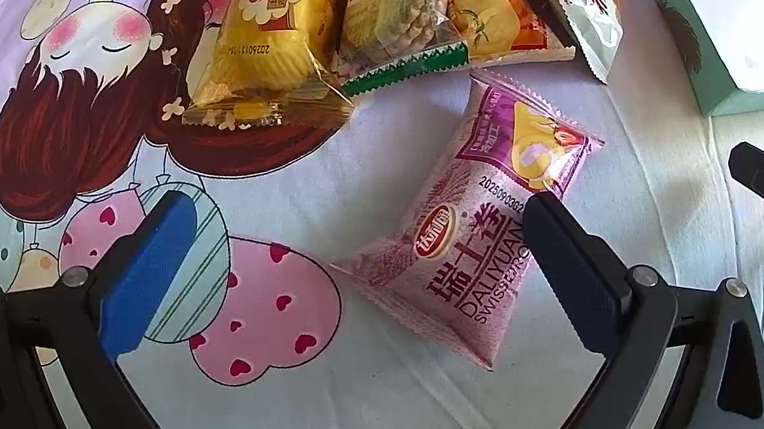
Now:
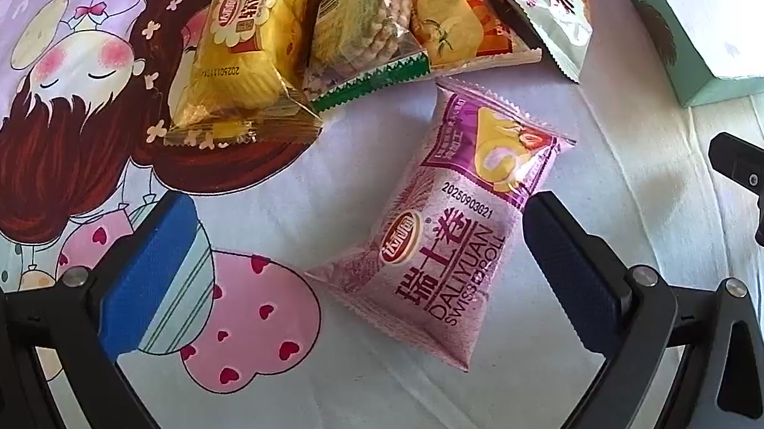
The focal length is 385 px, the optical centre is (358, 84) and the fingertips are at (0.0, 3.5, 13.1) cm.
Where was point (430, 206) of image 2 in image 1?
[466, 200]
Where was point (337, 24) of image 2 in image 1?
[372, 8]
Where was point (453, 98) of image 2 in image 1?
[488, 91]
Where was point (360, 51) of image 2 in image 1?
[396, 37]
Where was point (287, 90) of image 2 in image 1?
[319, 72]
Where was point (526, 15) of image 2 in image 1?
[564, 12]
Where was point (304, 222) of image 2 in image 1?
[329, 211]
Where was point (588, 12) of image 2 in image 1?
[619, 14]
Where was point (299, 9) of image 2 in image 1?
out of view
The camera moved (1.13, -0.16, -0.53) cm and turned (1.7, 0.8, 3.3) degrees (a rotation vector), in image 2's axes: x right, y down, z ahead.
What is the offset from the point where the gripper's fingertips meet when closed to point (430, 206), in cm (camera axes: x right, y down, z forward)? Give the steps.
Same point in image 1: (466, 200)
Lens distortion: too large to triangulate
Estimated depth ≈ 11.7 cm
Right of the camera ≈ 2.3 cm
Down from the camera ≈ 3.9 cm
Offset = (right, down, depth) - fingertips = (2.3, 3.9, 11.7) - (0.0, 3.5, 13.1) = (2.3, 0.4, -1.4) cm
Between the fingers? maybe
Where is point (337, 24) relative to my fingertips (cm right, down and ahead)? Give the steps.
Same point in image 1: (372, 8)
Lens distortion: small
Without the rotation = (372, 8) rotated by (-1.7, -0.8, -3.3) degrees = (363, 19)
Shift in x = 363 - 337 = 26 px
Pixels from centre = 363 - 358 = 5 px
Depth = (focal length · move right - pixels from centre · move ahead) / shift = (385 · 1.13 - 5 · (-0.53)) / 26 = (435.05 - (-2.65)) / 26 = 437.7 / 26 = 16.8 cm
Right of the camera = (x - centre x) · depth / focal length = (337 - 358) · 16.8 / 385 = -0.9 cm
Down from the camera = (y - centre y) · depth / focal length = (24 - 84) · 16.8 / 385 = -2.6 cm
Offset = (right, down, depth) - fingertips = (-0.9, -2.6, 16.8) - (0.0, 3.5, 13.1) = (-0.9, -6.1, 3.7) cm
Between the fingers? no
